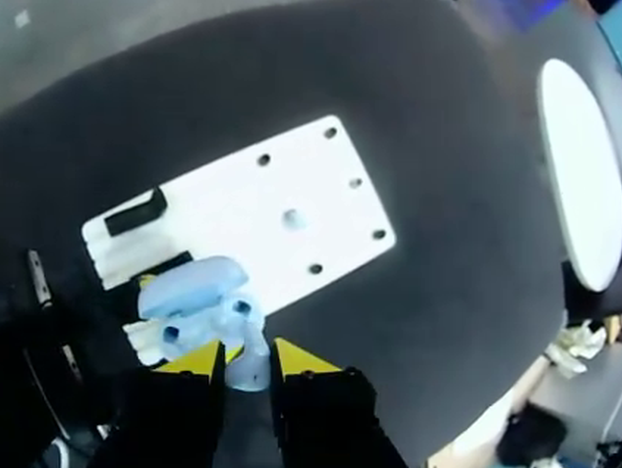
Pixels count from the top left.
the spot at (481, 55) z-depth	41.8 centimeters
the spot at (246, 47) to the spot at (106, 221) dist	24.8 centimeters
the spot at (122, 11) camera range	89.4 centimeters
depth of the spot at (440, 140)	37.2 centimeters
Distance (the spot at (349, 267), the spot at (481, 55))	44.4 centimeters
